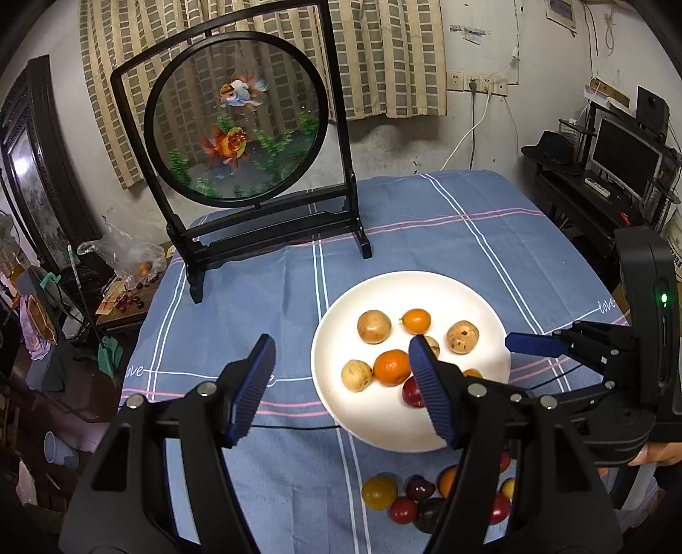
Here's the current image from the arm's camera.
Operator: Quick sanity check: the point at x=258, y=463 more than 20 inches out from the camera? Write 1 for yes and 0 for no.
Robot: 0
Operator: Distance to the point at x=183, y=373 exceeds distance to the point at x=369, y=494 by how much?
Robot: Around 5.6 inches deeper.
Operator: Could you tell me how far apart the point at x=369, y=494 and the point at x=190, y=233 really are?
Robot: About 19.4 inches apart.
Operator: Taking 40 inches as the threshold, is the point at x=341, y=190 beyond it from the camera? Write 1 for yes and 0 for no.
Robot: 0
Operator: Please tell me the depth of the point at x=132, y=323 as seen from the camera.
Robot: Depth: 32.0 inches.
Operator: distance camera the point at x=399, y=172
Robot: Close to 44.2 inches.
